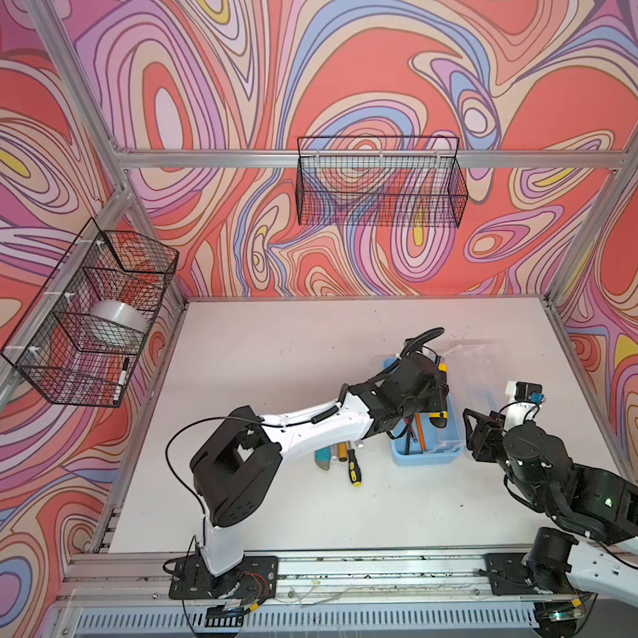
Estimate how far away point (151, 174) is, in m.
0.960
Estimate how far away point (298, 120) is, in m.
0.883
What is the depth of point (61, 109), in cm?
77.2
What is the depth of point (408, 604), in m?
0.726
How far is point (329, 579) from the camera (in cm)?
75.5
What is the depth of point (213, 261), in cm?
117.3
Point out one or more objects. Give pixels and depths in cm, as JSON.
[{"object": "grey tape roll", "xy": [118, 326], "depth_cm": 71.2}]
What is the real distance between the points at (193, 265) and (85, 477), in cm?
62.8
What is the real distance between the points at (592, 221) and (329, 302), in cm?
78.0
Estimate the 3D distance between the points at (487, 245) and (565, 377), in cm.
43.0
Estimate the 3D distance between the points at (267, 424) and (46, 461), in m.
0.522
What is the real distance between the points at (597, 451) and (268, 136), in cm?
107.8
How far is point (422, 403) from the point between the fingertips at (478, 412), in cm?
10.2
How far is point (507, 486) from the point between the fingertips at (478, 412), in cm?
14.6
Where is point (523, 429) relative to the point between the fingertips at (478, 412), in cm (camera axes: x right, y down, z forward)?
0.1, -1.3, -18.8
